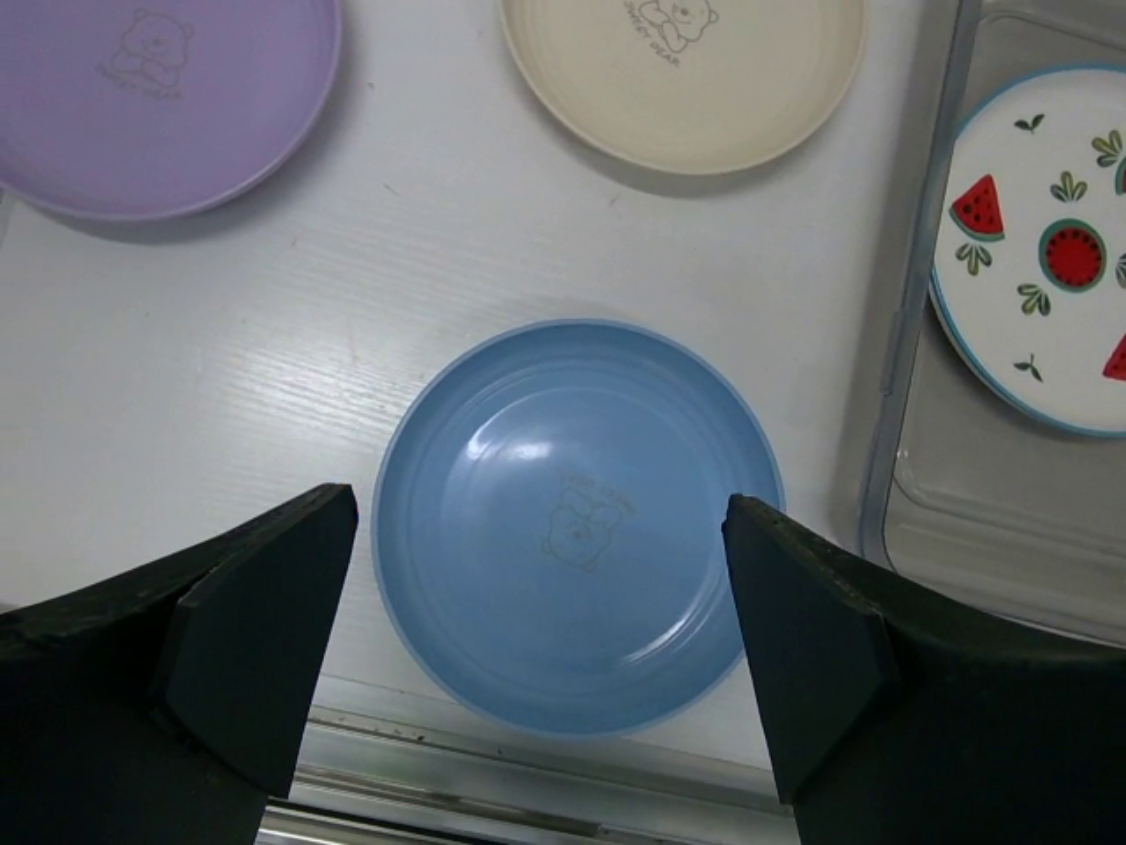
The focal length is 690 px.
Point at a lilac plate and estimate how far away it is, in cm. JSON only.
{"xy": [150, 113], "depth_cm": 34.2}
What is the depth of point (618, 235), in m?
0.36
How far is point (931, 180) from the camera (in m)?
0.36
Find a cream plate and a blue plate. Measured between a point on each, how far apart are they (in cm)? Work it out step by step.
Cream plate: at (678, 87), depth: about 37.4 cm
Blue plate: at (560, 474), depth: about 34.8 cm
Difference in the image plane: about 21.8 cm
Depth difference = 37.4 - 34.8 = 2.6 cm
Total distance = sqrt(difference in the image plane^2 + depth difference^2) = sqrt(21.8^2 + 2.6^2) = 22.0 cm
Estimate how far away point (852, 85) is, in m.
0.39
